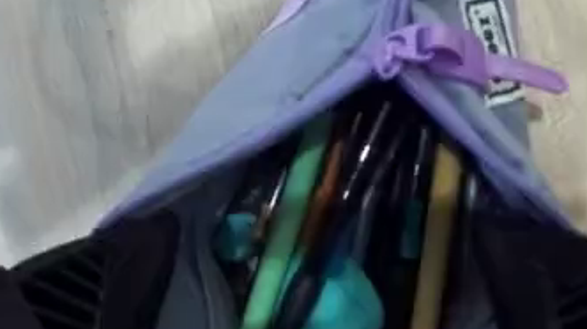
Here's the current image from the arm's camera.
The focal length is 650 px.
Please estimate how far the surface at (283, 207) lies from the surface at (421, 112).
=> 6.0 cm
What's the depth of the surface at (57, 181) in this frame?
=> 29.3 cm
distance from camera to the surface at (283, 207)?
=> 23.4 cm
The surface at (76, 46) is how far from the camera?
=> 29.4 cm
